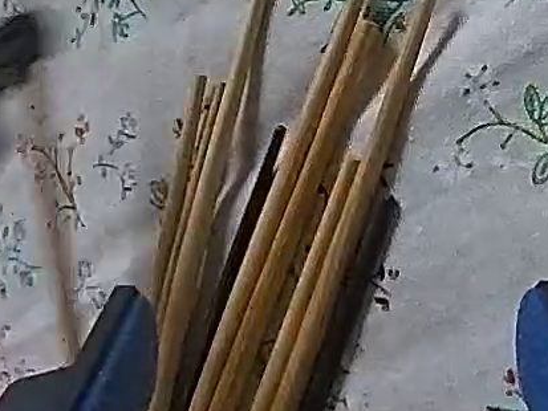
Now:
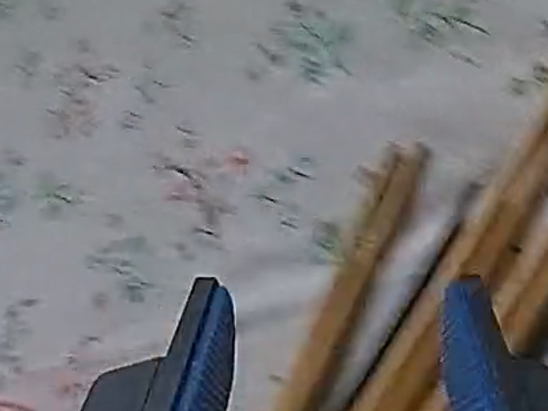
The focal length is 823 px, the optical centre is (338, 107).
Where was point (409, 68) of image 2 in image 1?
[199, 5]
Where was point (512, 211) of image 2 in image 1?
[316, 149]
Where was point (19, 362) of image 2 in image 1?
out of view
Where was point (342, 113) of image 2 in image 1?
[152, 65]
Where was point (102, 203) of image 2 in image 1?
out of view
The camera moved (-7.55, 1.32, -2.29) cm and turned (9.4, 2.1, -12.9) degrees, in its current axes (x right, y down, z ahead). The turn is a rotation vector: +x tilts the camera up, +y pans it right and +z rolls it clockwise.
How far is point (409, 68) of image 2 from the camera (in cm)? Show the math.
Same point in image 1: (199, 5)
Lens distortion: small
Without the rotation = (199, 5) rotated by (-9.4, -2.1, 12.9) degrees = (181, 108)
Shift in x = 181 - 409 = -228 px
Pixels from centre = 181 - 338 = -157 px
Depth = (focal length * move right - pixels from centre * move ahead) / shift = (823 * (-7.55) - (-157) * (-2.29)) / (-228) = (-6213.65 - 359.53) / (-228) = -6573.18 / (-228) = 28.8 cm
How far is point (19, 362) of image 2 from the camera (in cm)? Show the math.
Same point in image 1: out of view, so can't triangulate
Estimated depth ≈ 35.0 cm
